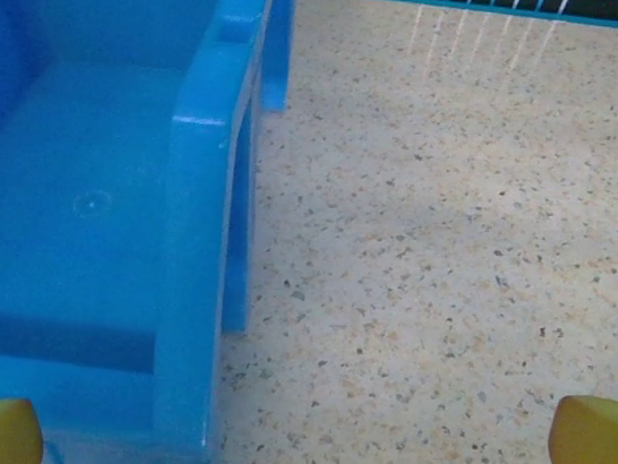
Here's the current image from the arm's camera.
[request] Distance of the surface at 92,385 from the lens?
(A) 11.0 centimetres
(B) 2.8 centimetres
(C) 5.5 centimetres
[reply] A
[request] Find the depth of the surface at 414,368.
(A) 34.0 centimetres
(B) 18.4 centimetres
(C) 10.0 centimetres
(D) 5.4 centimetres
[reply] B
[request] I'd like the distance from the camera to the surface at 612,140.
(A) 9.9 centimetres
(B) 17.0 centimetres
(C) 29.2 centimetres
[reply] C
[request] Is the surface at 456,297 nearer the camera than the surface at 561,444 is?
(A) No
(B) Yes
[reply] A
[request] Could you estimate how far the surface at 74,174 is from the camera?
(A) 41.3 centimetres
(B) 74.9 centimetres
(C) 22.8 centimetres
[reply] C
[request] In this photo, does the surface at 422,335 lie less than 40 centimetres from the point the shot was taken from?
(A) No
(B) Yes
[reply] B
